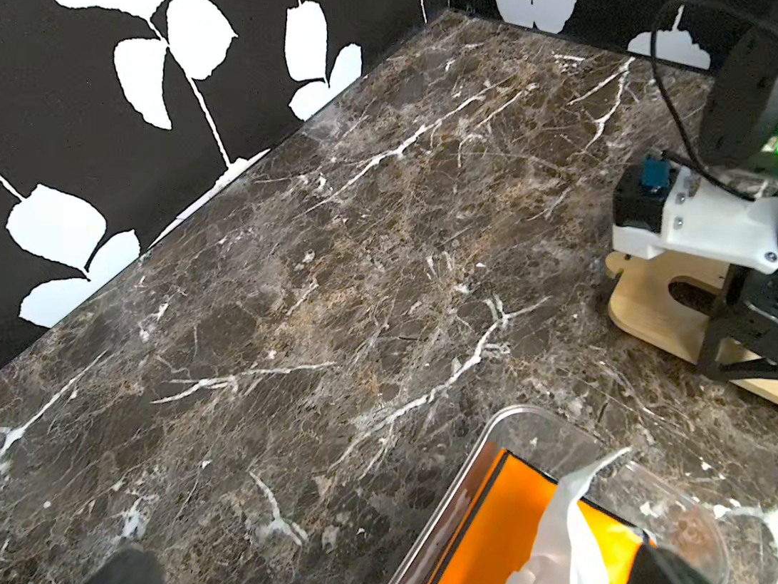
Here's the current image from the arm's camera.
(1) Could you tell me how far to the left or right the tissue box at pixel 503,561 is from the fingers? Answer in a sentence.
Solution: Centering the tool tip on the tissue box at pixel 503,561 calls for a sideways translation of 5cm right.
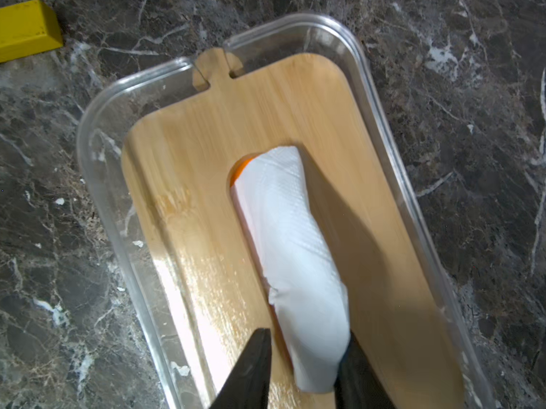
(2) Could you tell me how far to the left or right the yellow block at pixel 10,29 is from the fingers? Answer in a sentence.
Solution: Centering the tool tip on the yellow block at pixel 10,29 calls for a sideways translation of 22cm left.
